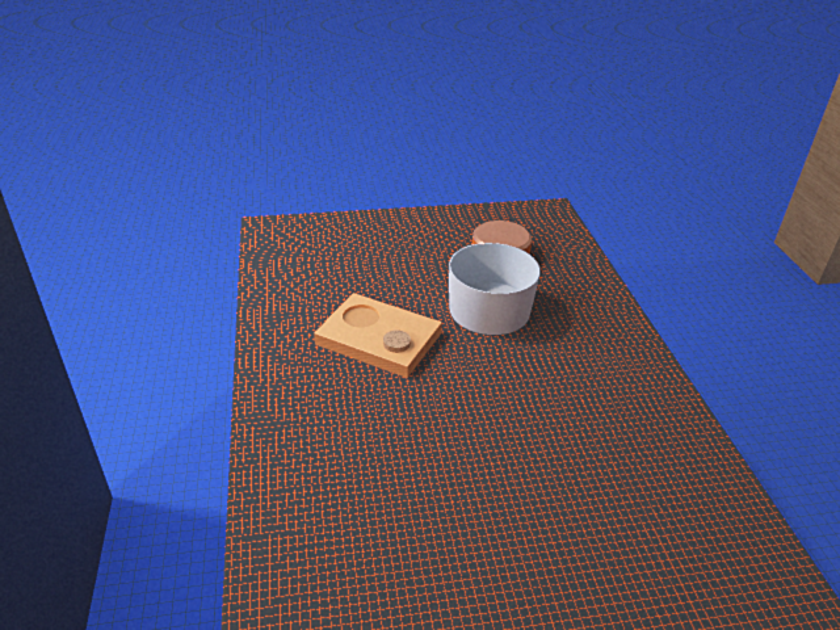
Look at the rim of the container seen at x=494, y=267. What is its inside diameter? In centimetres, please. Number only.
11.2

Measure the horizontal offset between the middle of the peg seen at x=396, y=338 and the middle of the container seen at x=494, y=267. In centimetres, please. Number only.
15.5

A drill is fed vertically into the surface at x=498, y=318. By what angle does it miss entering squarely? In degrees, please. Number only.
86

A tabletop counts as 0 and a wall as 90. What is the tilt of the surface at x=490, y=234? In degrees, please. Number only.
0

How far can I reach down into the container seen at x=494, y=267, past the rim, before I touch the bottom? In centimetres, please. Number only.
6.0

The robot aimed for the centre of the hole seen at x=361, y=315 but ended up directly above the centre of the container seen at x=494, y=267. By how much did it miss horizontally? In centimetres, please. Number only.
17.2

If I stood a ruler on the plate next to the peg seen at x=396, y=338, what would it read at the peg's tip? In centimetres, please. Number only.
0.8

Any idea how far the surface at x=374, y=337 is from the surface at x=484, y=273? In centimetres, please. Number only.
20.0

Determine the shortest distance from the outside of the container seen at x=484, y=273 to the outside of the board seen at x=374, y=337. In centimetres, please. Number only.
2.9

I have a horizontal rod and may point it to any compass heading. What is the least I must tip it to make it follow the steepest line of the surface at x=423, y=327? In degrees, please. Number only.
0

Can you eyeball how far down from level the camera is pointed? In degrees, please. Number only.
38

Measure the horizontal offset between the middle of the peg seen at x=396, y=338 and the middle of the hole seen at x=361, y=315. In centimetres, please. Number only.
7.0

